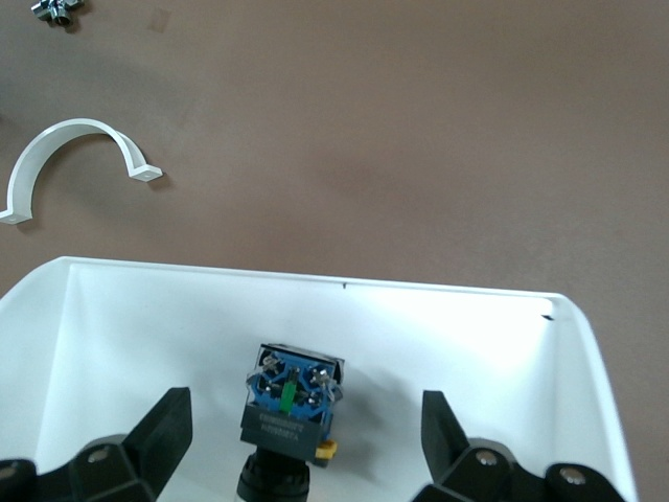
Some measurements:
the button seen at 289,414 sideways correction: left: 1.0 centimetres
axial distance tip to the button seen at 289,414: 1.3 centimetres
